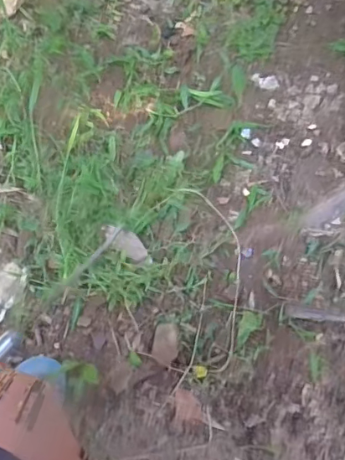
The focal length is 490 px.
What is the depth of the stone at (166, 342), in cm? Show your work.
Endpoints: (170, 322), (161, 366)
Real size ≈ 6.0 cm
Apparent size = √((170 - 161)² + (366 - 322)²) = 45 px
Depth = focal length × real size / apparent size = 490 × 6.0 / 45 = 65.3 cm
